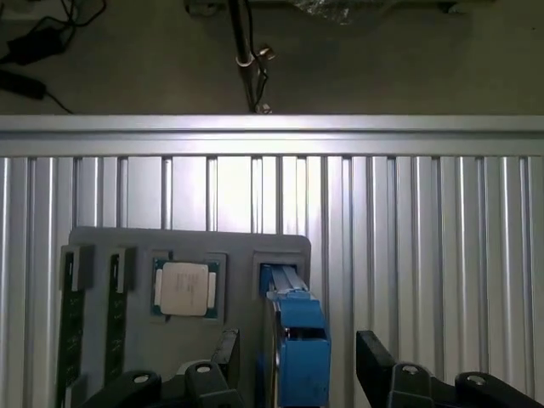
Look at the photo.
* **the spot at pixel (352, 264) depth from viewpoint:** 29.1 centimetres.
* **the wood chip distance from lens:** Wood chip not visible.
* **can see the slatted metal table:** Yes.
* **grey tray in view:** Yes.
